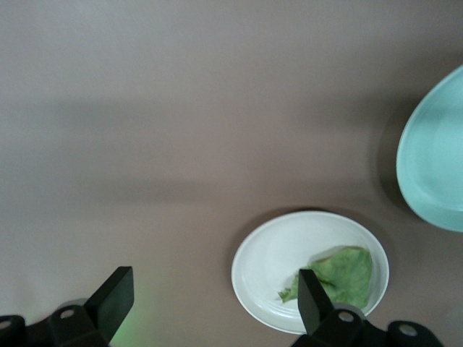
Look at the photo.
left/right shift for the pale plate at <291, 240> (mm) = right 86
left/right shift for the wrinkled green lettuce (mm) = right 149
the pale plate at <291, 240> depth from viewpoint (mm) = 366
remaining end effector advance to the wrinkled green lettuce (mm) = 184
